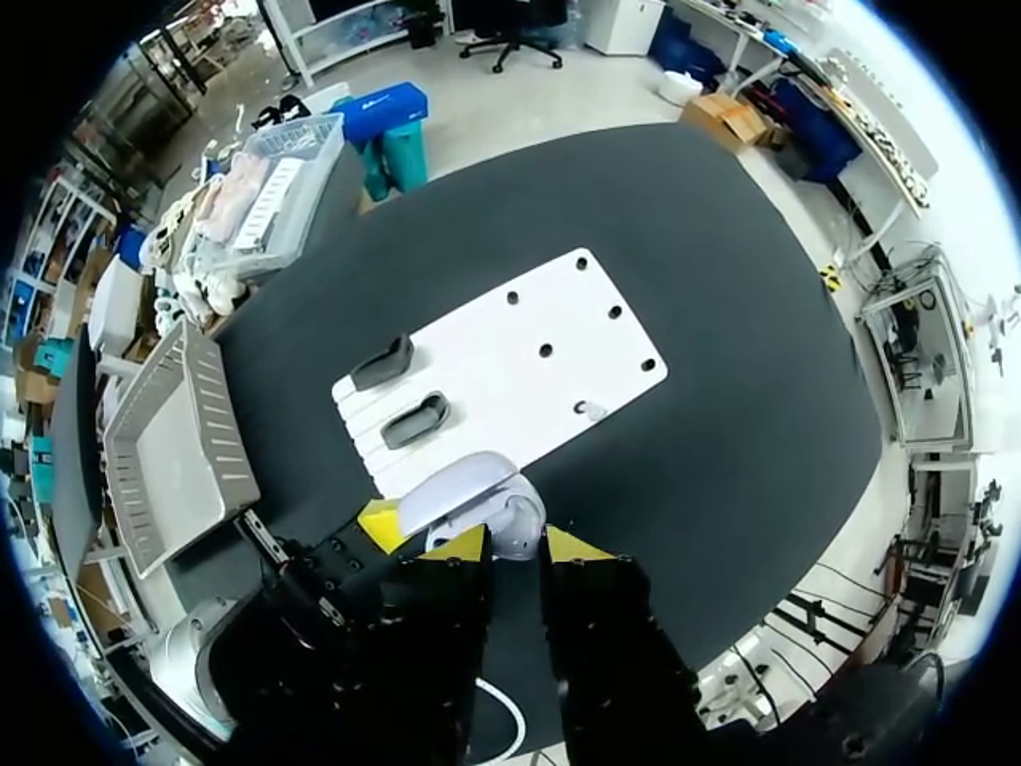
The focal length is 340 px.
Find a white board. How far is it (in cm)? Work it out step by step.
Pixel: (551, 342)
Edges: (454, 312), (540, 457)
Size in the image = sqrt((540 - 454)^2 + (457 - 312)^2) = 169 px
Physical size ≈ 15.8 cm
Depth = focal length * physical size / size in the image = 340 * 15.8 / 169 = 31.8 cm
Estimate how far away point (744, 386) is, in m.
0.32
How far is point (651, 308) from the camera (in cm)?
32.5
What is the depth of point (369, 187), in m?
1.07
